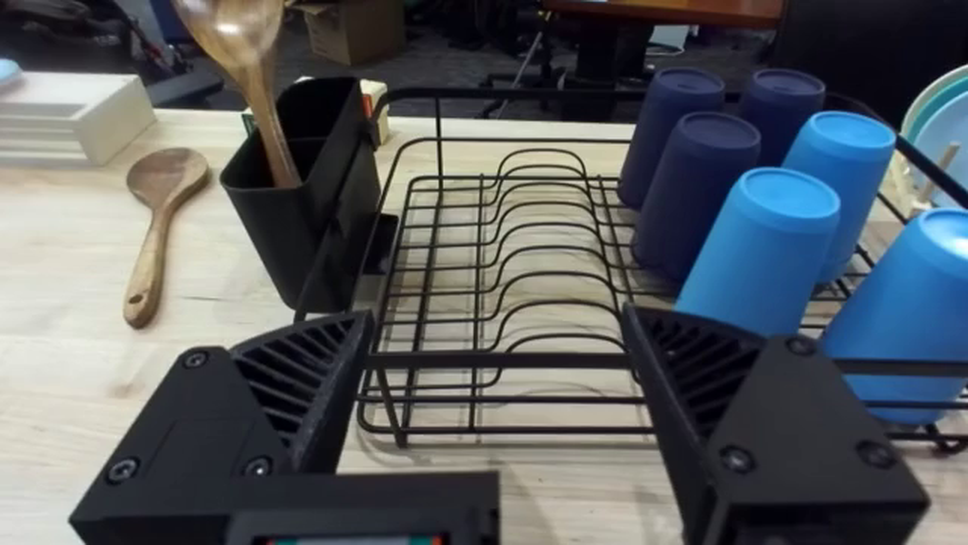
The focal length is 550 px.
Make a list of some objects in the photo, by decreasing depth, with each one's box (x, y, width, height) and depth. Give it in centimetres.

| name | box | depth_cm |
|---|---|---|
| cardboard box | [290, 0, 115, 65] | 310.8 |
| white wooden box | [0, 73, 156, 94] | 53.7 |
| wooden spoon | [124, 148, 85, 181] | 52.4 |
| black wire dish rack | [357, 88, 611, 366] | 43.6 |
| dark blue cup | [738, 68, 88, 99] | 40.6 |
| dark blue cup | [617, 68, 107, 142] | 40.6 |
| light blue cup | [782, 112, 113, 171] | 34.8 |
| dark blue cup | [632, 112, 129, 170] | 34.3 |
| wooden spoon | [172, 0, 127, 188] | 33.7 |
| black utensil holder | [221, 77, 159, 235] | 31.5 |
| light blue cup | [675, 168, 164, 168] | 30.2 |
| light blue cup | [821, 209, 147, 215] | 28.1 |

